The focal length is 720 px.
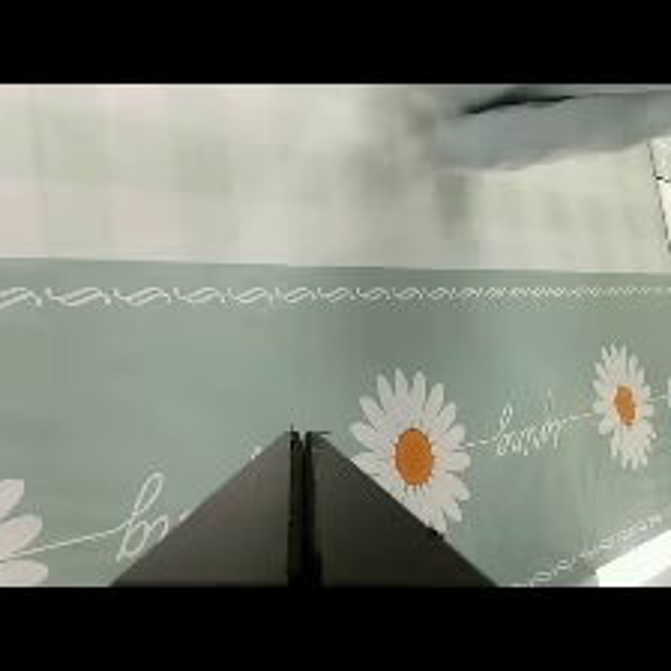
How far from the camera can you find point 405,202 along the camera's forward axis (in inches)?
20.84

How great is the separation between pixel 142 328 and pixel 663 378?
0.611m

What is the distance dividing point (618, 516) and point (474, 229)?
29.8cm

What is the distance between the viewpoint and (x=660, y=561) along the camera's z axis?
27.20 inches

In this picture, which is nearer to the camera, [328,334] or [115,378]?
[115,378]

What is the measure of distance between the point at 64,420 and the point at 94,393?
2.0 centimetres

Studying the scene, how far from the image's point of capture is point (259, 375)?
1.351 feet

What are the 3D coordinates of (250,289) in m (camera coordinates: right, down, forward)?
(-0.036, -0.034, 0.419)

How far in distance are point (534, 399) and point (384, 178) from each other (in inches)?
8.90

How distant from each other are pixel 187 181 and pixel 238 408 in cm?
13.0

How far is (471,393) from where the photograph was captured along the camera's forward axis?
0.541 metres

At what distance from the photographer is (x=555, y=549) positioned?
57.8 centimetres

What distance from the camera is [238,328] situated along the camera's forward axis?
0.408 meters

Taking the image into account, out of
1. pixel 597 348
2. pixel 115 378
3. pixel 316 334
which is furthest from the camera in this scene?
pixel 597 348

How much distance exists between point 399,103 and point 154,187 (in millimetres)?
238

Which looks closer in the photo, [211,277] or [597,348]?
[211,277]

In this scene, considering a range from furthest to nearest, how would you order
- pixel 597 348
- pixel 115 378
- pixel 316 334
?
pixel 597 348 > pixel 316 334 > pixel 115 378

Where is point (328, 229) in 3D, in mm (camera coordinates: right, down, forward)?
(10, -77, 470)

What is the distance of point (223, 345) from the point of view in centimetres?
39.8

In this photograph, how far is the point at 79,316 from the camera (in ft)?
1.136

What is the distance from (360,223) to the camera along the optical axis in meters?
0.492

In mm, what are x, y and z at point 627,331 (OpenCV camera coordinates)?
(320, -16, 732)

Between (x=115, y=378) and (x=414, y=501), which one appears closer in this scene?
(x=115, y=378)
